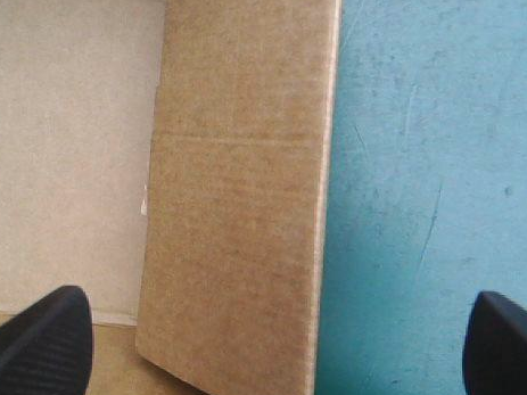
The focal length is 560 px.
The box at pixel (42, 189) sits 215mm from the gripper's fingertips.
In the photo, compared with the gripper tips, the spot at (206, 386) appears lower.
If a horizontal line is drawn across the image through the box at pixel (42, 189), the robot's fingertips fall below it.
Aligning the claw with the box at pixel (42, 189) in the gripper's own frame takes 123mm left and 35mm down.
